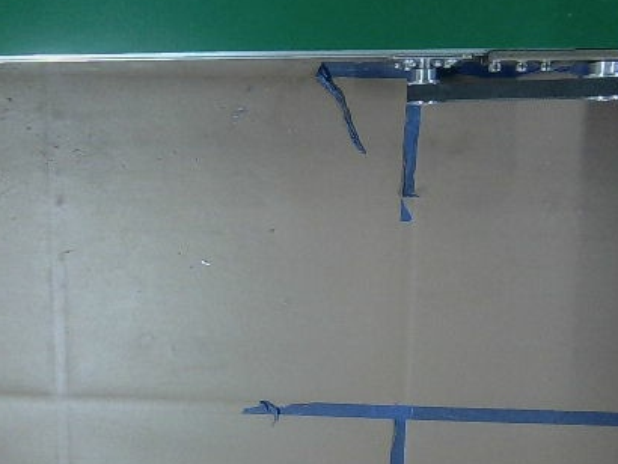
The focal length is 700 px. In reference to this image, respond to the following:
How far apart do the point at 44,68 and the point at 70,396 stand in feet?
0.77

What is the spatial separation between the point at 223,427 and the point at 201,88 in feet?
0.80

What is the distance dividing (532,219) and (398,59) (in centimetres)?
15.3

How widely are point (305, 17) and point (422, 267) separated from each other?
0.19 metres

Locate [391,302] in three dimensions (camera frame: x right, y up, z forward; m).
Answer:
(0.058, -0.049, 0.492)

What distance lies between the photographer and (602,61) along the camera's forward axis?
0.40 m

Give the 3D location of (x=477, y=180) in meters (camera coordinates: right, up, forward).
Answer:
(0.114, 0.035, 0.479)

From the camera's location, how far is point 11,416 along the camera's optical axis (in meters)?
0.52

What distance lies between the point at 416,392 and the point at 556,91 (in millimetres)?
227

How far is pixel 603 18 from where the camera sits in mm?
394

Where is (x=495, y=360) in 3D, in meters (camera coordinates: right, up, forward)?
(0.131, -0.091, 0.494)

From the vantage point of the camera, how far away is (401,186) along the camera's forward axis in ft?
1.58

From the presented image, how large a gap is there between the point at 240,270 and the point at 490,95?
0.20 m

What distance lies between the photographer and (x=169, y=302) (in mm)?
499

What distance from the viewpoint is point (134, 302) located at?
1.642 feet

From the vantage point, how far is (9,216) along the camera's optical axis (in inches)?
19.53

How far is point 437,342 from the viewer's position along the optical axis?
494mm

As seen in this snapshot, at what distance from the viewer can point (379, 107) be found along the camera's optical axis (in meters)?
0.48
